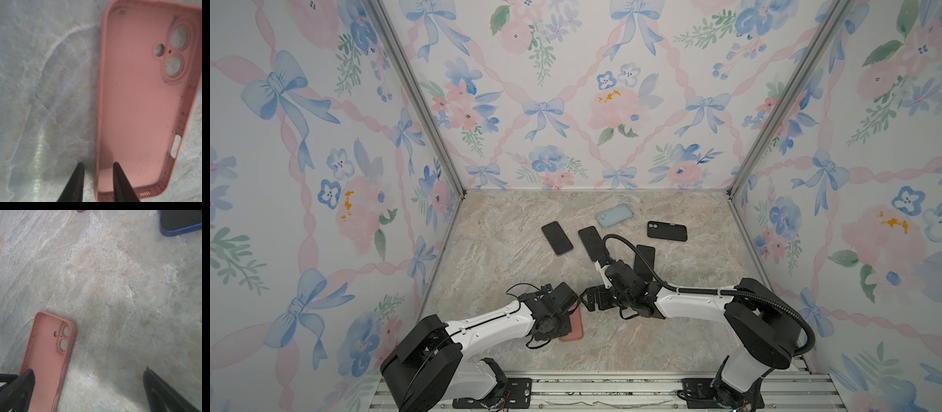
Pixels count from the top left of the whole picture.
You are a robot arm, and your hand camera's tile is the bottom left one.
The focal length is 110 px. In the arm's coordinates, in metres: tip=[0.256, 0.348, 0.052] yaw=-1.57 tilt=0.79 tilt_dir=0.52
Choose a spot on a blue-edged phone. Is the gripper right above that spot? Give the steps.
Blue-edged phone: at (198, 223)
Going straight down, the gripper lands at: (103, 365)
Error right in the image ≈ 0.096 m
Error up in the image ≈ 0.120 m
Image right, in the arm's axes = (cos(yaw), sin(yaw)) = (cos(-1.57), sin(-1.57)) = (0.001, -1.000)
Image up, in the arm's axes = (-sin(yaw), cos(yaw)) = (1.000, 0.001)
Move = error right × image right + error up × image up = 0.096 × (0.001, -1.000) + 0.120 × (1.000, 0.001) = (0.120, -0.096) m
Target = tip + move = (0.256, 0.348) + (0.120, -0.096) = (0.376, 0.252) m
Length of the move = √(0.120² + (-0.096)²) = 0.154 m
Lined up (within 0.02 m)? 0.154 ≥ 0.02, so no
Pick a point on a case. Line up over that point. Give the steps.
Case: at (49, 350)
Going straight down, the gripper lands at: (103, 365)
Error right in the image ≈ -0.080 m
Error up in the image ≈ 0.012 m
Image right, in the arm's axes = (cos(yaw), sin(yaw)) = (cos(-1.57), sin(-1.57)) = (0.001, -1.000)
Image up, in the arm's axes = (-sin(yaw), cos(yaw)) = (1.000, 0.001)
Move = error right × image right + error up × image up = -0.080 × (0.001, -1.000) + 0.012 × (1.000, 0.001) = (0.012, 0.080) m
Target = tip + move = (0.256, 0.348) + (0.012, 0.080) = (0.268, 0.428) m
Length of the move = √(0.012² + 0.080²) = 0.081 m
Lined up before moving (within 0.02 m)? 0.081 ≥ 0.02, so no
